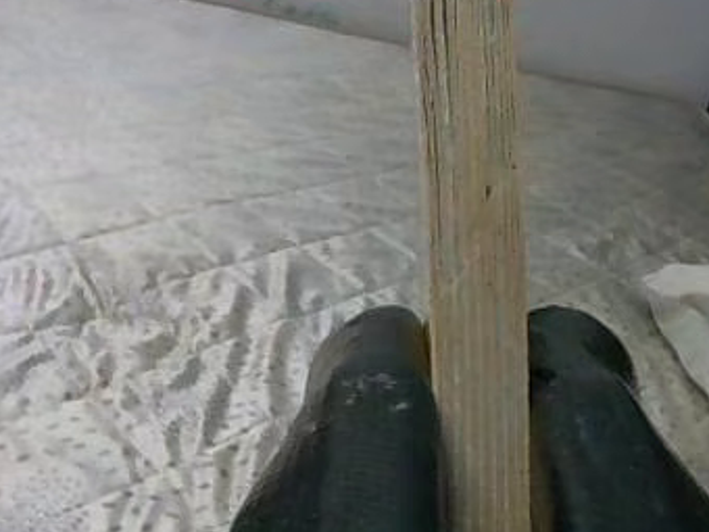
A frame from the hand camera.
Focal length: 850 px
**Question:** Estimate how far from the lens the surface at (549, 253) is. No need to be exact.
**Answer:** about 93 cm

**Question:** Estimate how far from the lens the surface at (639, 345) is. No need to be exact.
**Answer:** about 81 cm

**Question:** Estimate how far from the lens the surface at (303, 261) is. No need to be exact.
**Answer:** about 83 cm

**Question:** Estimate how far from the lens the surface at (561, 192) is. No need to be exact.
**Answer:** about 108 cm

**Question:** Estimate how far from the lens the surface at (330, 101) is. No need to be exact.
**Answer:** about 119 cm

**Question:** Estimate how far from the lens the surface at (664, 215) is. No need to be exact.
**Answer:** about 108 cm

